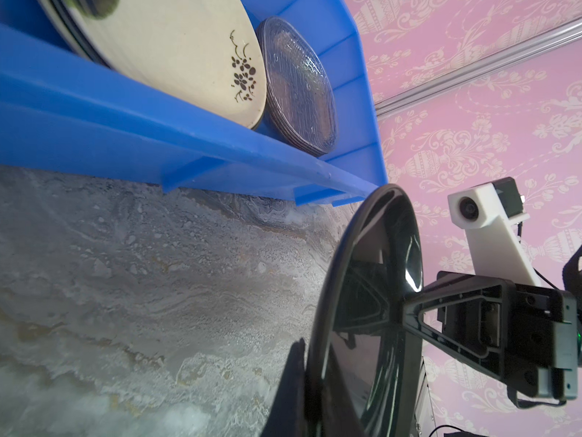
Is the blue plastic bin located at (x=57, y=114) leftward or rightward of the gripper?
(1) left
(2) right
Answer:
(1) left
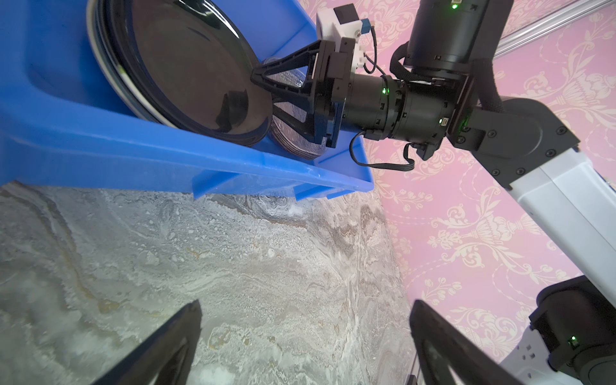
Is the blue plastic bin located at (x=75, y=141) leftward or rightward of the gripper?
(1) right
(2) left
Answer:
(2) left
